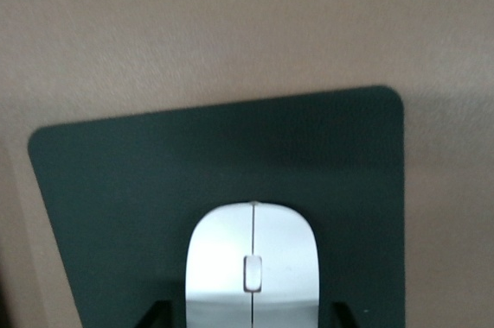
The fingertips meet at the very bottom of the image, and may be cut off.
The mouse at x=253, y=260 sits 1.7 in from the gripper's fingertips.
